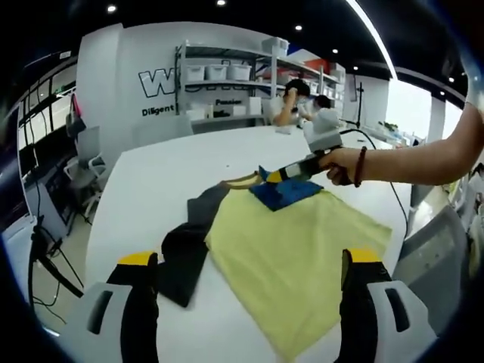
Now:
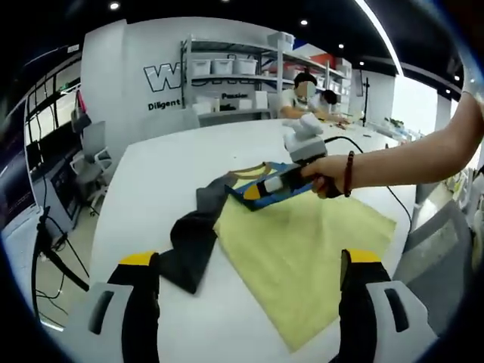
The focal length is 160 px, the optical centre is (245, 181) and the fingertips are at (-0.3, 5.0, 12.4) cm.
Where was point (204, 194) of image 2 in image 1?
[195, 205]
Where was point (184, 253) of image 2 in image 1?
[176, 267]
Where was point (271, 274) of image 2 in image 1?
[264, 287]
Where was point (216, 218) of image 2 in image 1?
[207, 230]
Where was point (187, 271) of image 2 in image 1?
[179, 285]
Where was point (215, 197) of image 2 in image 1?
[206, 208]
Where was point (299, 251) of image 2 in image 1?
[293, 262]
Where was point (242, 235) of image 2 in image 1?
[234, 247]
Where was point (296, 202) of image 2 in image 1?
[289, 212]
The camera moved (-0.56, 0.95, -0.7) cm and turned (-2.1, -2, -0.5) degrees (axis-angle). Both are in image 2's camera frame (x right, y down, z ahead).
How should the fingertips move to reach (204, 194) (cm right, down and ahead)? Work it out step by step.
Same point in image 1: (195, 205)
Lens distortion: small
Without the rotation = (195, 205) rotated by (2.1, 2, 0.5) degrees = (201, 198)
Shift in y = 198 − 194 = 4 px, too small to triangulate
Depth by eye ≈ 36.9 cm
Right of the camera ≈ -9.7 cm
Down from the camera ≈ 3.2 cm
From the fingertips = (right, down, depth) − fingertips = (-9.7, 3.2, 36.9) − (-0.3, 5.0, 12.4) = (-9.4, -1.8, 24.5) cm
Between the fingers? no
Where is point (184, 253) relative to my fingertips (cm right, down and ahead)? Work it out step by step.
Same point in image 1: (176, 267)
Lens distortion: too large to triangulate
Depth by eye ≈ 22.9 cm
Right of the camera ≈ -9.9 cm
Down from the camera ≈ 11.8 cm
From the fingertips = (right, down, depth) − fingertips = (-9.9, 11.8, 22.9) − (-0.3, 5.0, 12.4) = (-9.6, 6.8, 10.5) cm
Between the fingers? no
